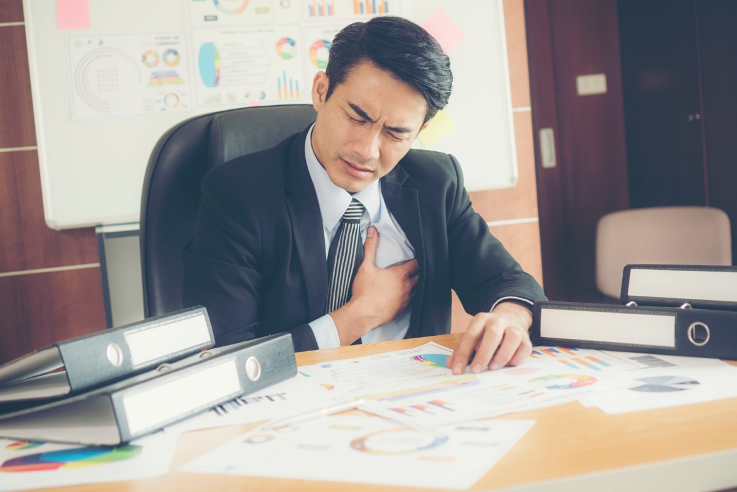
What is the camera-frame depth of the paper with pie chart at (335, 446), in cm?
58.7
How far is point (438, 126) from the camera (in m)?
2.404
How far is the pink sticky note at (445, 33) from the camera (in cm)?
239.3
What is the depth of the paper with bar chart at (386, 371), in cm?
84.5
